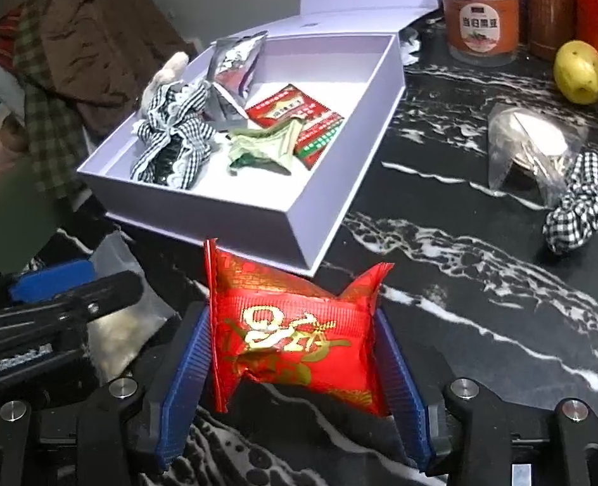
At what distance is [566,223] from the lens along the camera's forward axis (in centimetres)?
17.8

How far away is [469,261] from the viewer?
0.219 meters

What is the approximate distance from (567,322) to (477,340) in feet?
0.179

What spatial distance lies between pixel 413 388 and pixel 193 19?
1.002 m

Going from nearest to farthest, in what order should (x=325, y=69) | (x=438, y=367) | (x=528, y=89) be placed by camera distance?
(x=438, y=367) < (x=528, y=89) < (x=325, y=69)

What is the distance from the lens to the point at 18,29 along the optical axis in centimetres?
59.2

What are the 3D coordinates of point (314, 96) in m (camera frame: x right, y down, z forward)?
(0.016, -0.145, 0.370)

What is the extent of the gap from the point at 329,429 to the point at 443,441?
12.9 centimetres

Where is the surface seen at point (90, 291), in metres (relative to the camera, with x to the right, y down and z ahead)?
(-0.101, 0.025, 0.170)

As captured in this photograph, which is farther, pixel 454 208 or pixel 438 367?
pixel 454 208

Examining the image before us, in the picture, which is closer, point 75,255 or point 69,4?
point 75,255

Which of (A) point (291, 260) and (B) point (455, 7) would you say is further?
(B) point (455, 7)

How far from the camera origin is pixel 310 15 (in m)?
0.495

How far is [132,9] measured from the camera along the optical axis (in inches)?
29.66

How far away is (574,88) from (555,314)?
0.206 meters

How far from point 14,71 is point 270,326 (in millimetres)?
876

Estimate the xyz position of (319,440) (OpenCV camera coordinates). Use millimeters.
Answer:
(10, 100, 179)

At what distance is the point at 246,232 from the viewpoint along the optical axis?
239 millimetres

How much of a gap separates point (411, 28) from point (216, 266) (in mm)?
431

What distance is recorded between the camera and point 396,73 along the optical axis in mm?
320

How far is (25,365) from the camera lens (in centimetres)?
11.7

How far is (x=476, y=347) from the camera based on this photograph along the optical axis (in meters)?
0.186

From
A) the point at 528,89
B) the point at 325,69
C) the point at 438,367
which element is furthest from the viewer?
the point at 325,69
